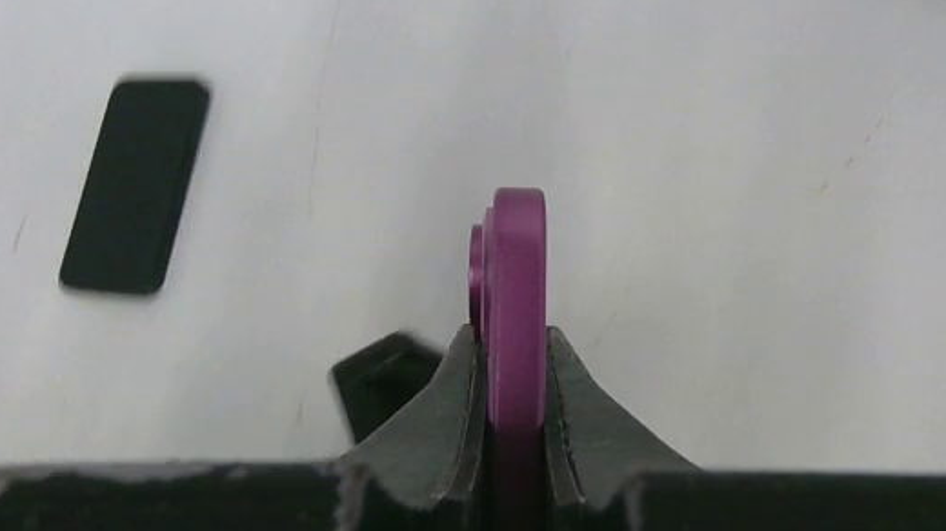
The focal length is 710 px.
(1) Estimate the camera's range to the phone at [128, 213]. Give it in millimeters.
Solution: 444 mm
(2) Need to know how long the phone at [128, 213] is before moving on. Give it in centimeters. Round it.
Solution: 14 cm
